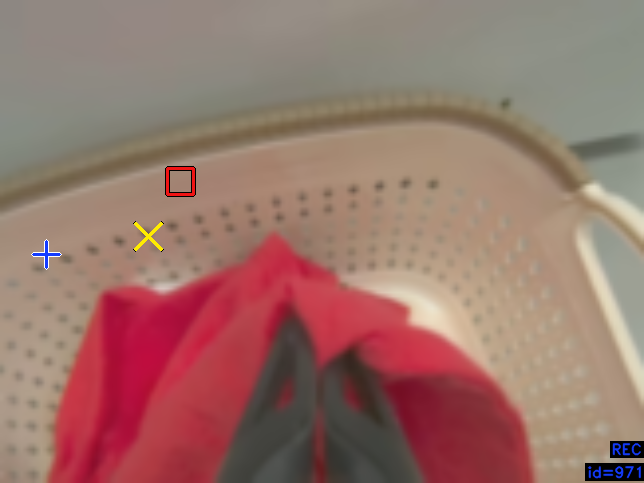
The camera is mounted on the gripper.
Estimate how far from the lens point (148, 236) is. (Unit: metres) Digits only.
0.239
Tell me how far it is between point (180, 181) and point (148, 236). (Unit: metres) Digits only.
0.036
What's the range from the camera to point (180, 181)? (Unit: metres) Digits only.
0.215
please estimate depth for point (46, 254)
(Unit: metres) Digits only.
0.231
